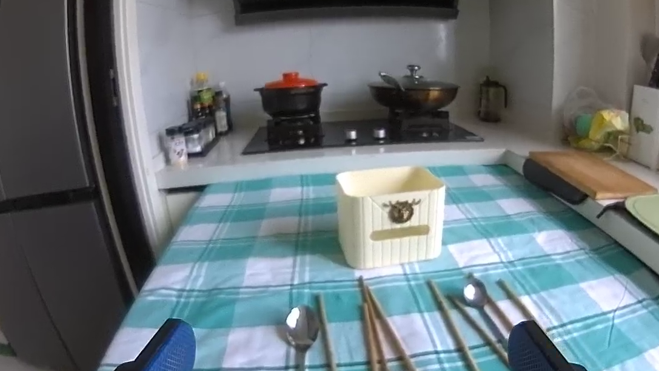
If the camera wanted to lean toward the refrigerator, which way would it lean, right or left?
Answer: left
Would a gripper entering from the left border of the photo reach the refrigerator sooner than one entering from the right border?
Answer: yes
